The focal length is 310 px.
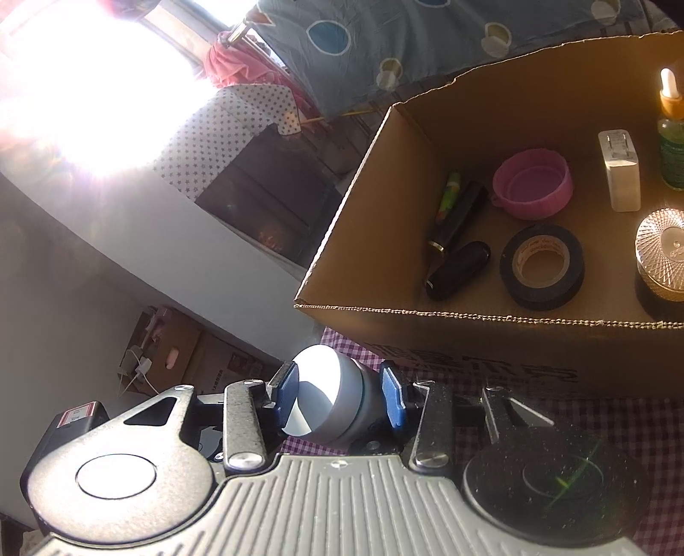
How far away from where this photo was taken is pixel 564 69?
0.460 ft

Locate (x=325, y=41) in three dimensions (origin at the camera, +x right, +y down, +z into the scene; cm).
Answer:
(-6.2, -115.0, 114.0)

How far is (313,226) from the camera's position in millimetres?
1231

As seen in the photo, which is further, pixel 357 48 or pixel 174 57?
pixel 174 57

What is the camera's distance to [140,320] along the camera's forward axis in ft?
3.674

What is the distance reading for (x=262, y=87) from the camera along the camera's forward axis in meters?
1.027

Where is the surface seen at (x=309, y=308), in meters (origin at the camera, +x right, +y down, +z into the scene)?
(-0.017, 0.009, 0.176)

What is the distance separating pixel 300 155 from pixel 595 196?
1.170 m

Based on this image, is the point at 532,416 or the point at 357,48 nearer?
the point at 532,416

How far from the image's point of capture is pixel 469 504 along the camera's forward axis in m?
0.044

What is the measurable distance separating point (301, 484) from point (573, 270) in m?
0.196

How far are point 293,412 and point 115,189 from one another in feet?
2.776

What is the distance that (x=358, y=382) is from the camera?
0.128 metres

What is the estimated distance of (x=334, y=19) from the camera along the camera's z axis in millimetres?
1024

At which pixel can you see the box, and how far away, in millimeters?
(428, 317), 117 millimeters

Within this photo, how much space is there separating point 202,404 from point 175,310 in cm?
93.5

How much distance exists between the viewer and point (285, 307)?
1.027m

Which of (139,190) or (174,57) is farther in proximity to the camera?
(174,57)

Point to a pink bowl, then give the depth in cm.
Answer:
[532, 186], 21.7 cm
